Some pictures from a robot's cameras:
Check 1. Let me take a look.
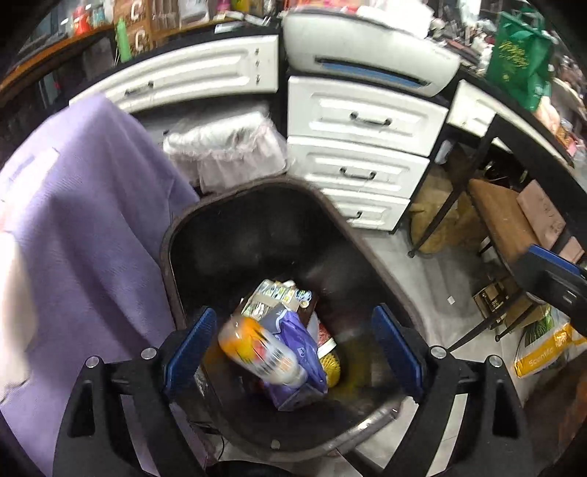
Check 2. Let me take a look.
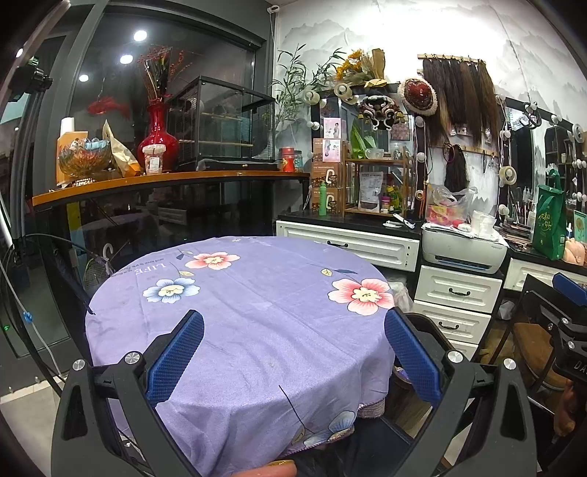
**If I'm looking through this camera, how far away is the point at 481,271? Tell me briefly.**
The point at 481,271 sits 73.0 cm from the camera.

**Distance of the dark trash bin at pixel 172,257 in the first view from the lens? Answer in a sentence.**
The dark trash bin at pixel 172,257 in the first view sits 22.8 cm from the camera.

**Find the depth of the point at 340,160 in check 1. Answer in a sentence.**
Looking through the camera, the point at 340,160 in check 1 is about 60.9 cm away.

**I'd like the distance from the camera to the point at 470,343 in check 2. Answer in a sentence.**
The distance from the camera to the point at 470,343 in check 2 comes out to 79.0 cm.

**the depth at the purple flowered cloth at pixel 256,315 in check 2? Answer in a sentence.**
Relative to the camera, the purple flowered cloth at pixel 256,315 in check 2 sits at a depth of 39.1 cm.

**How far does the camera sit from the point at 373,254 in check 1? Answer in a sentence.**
The point at 373,254 in check 1 appears at a camera distance of 23.0 cm.

